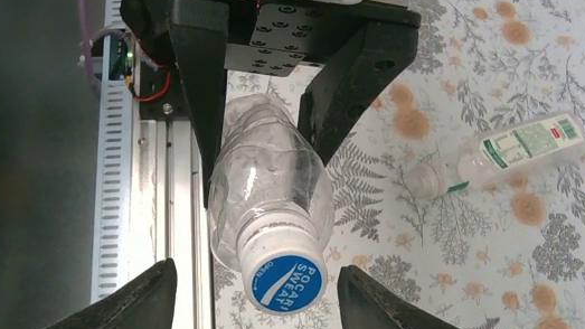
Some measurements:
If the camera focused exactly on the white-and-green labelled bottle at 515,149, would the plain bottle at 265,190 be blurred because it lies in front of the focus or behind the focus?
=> In front of the focus.
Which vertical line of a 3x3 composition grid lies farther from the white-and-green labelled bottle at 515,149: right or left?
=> Left.
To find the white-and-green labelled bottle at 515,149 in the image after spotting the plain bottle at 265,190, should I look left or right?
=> Right.
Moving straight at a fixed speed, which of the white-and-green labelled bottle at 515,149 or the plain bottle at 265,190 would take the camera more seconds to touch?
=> The white-and-green labelled bottle.
